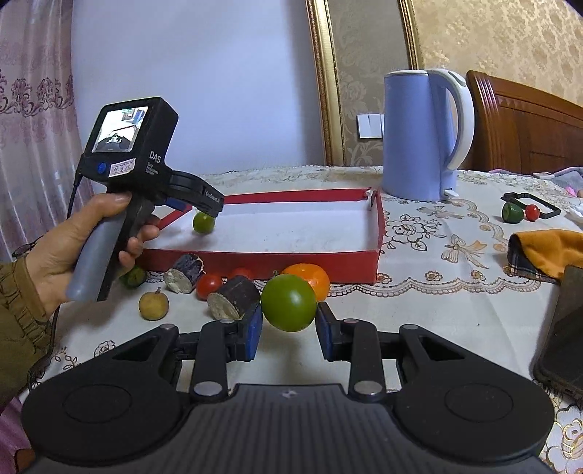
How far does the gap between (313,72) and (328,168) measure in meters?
0.50

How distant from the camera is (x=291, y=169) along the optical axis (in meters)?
0.74

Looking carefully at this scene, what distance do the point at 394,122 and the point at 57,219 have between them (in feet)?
4.77

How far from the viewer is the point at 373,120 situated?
88.5 cm

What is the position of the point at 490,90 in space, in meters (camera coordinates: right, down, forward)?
(0.813, -0.615, 0.735)

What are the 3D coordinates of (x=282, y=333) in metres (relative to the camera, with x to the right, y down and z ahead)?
(-0.005, 0.070, 0.205)

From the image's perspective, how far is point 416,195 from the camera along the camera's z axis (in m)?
0.43

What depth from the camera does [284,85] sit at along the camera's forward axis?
0.94 meters

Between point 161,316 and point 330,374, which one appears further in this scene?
point 161,316

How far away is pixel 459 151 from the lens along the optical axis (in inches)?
13.78

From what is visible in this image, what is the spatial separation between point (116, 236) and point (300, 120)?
962mm

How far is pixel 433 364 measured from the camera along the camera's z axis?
0.06 m

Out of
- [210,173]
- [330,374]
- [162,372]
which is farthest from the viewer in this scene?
[210,173]

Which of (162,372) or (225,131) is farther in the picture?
(225,131)

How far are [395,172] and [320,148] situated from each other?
0.65m

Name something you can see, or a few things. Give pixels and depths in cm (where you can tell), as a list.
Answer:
- green fruit [134, 275]
- yellowish fruit [153, 304]: 22.7 cm
- red box [262, 261]: 25.9 cm
- larger green tomato [288, 302]: 13.6 cm
- cloth [547, 251]
- blue kettle [422, 134]: 38.7 cm

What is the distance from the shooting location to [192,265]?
269 millimetres

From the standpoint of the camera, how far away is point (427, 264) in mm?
259
